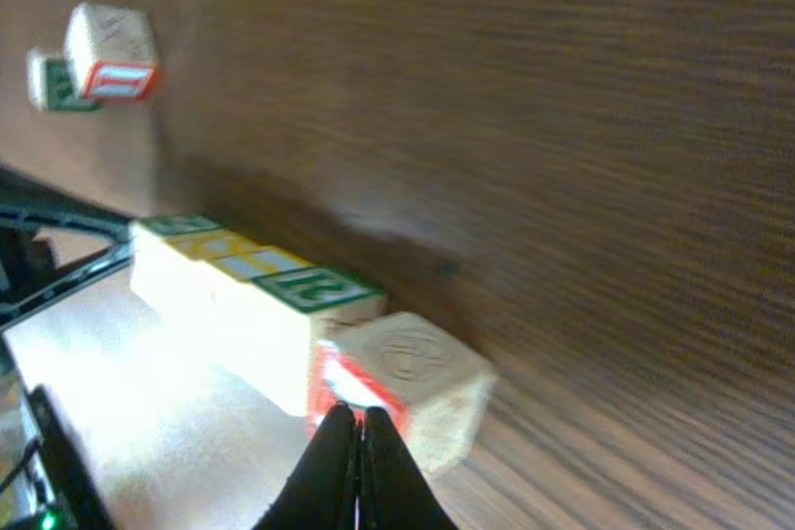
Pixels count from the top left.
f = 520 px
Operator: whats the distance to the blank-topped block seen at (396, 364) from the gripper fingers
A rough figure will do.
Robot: 3cm
